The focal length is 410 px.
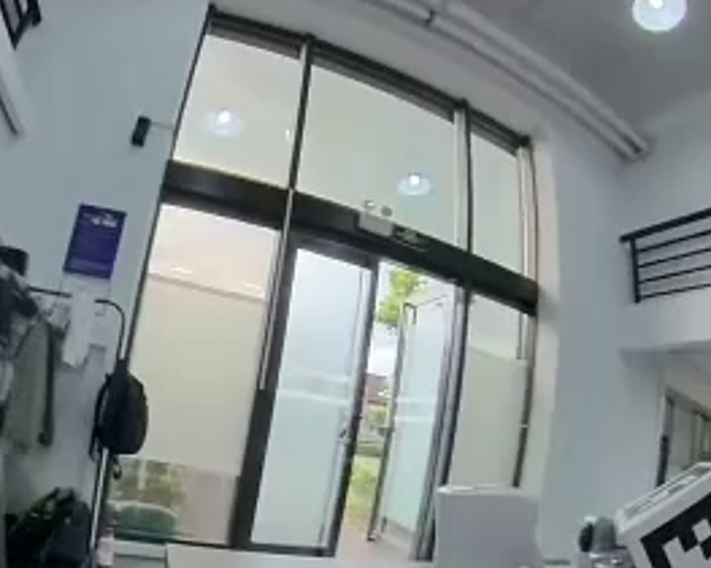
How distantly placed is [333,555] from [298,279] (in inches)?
80.59

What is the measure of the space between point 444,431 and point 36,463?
2940 millimetres

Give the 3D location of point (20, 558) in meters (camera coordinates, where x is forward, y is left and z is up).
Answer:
(1.210, 1.562, -1.270)

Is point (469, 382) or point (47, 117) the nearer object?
point (47, 117)

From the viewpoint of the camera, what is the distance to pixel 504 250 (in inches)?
165.03

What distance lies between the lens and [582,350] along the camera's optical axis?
3935 millimetres

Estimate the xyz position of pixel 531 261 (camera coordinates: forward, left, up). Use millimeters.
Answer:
(4255, -1733, 268)

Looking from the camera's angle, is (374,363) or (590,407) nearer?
(374,363)

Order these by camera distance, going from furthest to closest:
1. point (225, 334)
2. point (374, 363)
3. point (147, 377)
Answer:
point (374, 363)
point (225, 334)
point (147, 377)

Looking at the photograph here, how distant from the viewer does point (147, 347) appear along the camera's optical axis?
236.1cm

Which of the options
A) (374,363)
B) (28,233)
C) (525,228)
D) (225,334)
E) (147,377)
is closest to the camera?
(28,233)

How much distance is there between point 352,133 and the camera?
11.827 ft

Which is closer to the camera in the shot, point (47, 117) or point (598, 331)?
point (47, 117)

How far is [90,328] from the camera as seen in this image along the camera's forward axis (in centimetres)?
177.0

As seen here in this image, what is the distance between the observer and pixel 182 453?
7.500ft

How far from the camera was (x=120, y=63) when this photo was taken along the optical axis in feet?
8.23

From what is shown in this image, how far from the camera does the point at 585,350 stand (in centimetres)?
395.7

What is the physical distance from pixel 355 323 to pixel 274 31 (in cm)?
267.6

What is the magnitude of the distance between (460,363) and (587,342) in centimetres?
150.9

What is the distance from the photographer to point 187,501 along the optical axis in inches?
87.25

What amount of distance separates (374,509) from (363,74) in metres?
3.92

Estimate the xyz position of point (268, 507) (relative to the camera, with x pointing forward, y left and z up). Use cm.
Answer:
(246.6, 52.9, -150.4)

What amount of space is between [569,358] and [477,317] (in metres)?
0.97
